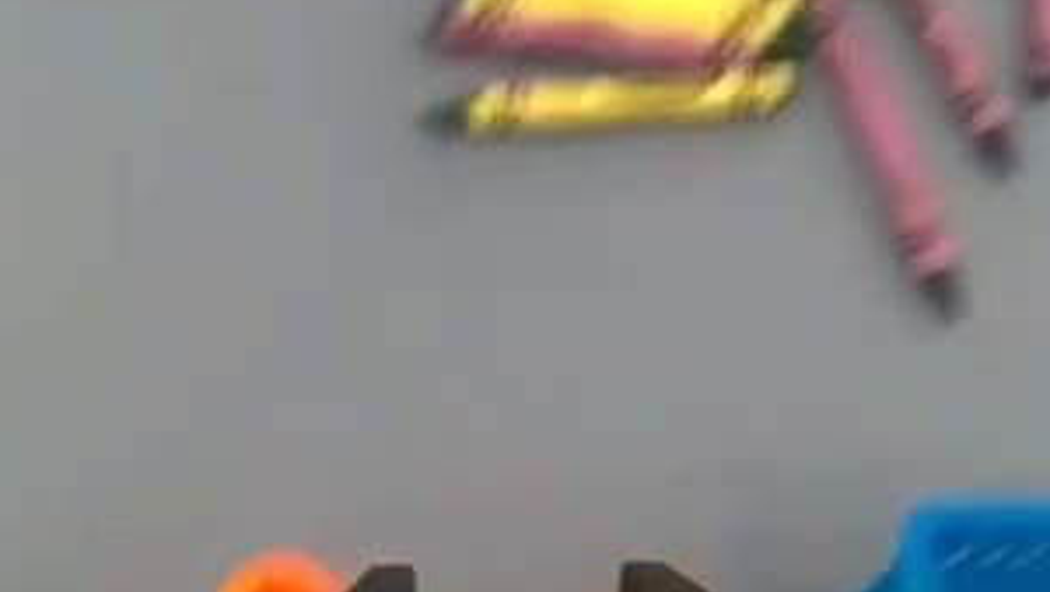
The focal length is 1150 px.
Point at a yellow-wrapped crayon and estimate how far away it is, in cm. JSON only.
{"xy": [565, 106], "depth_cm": 26.9}
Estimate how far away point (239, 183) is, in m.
0.264
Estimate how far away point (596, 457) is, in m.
0.255
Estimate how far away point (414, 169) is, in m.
0.269
